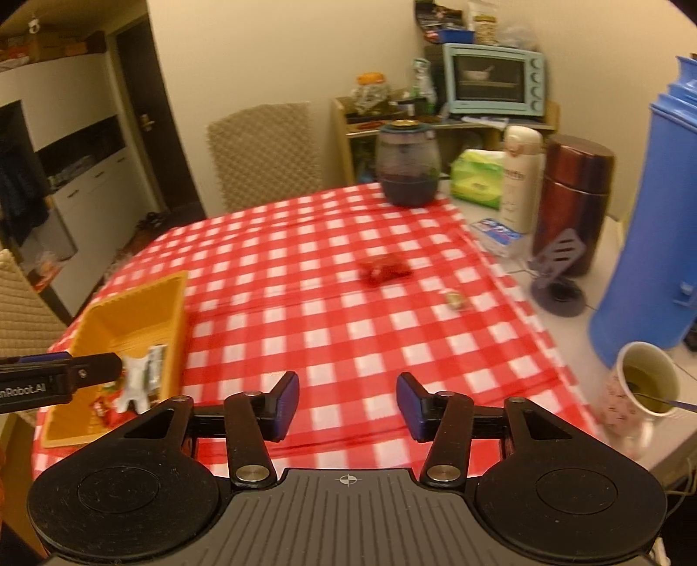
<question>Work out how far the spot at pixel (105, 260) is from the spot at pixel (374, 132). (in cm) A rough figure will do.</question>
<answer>232 cm</answer>
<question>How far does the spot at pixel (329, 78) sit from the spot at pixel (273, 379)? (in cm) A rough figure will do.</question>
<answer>134 cm</answer>
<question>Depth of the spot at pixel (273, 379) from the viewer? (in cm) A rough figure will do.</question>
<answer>36 cm</answer>
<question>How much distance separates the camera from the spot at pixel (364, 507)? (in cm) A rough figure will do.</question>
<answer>5 cm</answer>
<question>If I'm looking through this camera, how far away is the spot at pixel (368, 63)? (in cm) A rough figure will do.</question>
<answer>114 cm</answer>
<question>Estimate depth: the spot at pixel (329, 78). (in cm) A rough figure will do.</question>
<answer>118 cm</answer>
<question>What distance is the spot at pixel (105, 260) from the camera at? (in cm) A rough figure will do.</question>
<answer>207 cm</answer>
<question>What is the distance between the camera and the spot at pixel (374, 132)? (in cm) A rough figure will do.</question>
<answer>101 cm</answer>
